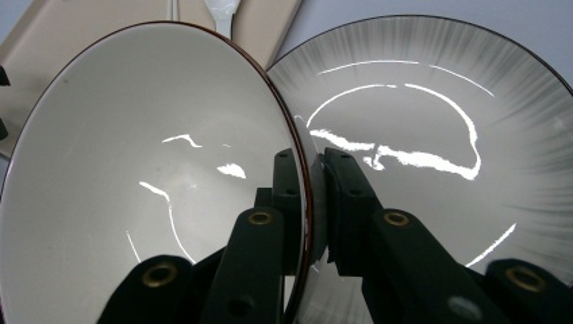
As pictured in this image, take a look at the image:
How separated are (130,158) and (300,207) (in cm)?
13.6

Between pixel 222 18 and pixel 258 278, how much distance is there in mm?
249

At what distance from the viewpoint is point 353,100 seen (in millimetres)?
194

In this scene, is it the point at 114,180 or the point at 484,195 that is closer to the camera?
the point at 484,195

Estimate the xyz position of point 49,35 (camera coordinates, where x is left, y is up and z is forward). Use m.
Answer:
(0.288, 0.156, 0.356)

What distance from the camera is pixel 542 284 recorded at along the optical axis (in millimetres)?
55

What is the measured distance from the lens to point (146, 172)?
179 mm

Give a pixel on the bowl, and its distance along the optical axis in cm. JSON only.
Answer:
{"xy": [147, 168], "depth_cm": 17.8}

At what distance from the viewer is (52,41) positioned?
13.76 inches

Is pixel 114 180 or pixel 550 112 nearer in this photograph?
pixel 550 112

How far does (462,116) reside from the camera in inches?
6.50

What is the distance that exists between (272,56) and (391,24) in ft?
0.301

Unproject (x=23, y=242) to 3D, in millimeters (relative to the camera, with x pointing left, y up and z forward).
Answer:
(128, -39, 142)

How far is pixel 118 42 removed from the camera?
0.118 meters

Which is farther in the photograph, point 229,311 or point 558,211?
point 558,211

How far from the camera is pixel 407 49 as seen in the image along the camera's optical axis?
18.0cm

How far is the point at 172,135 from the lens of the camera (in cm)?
17.2

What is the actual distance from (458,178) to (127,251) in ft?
0.644

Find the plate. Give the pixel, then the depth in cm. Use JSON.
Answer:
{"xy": [433, 122], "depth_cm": 17.1}
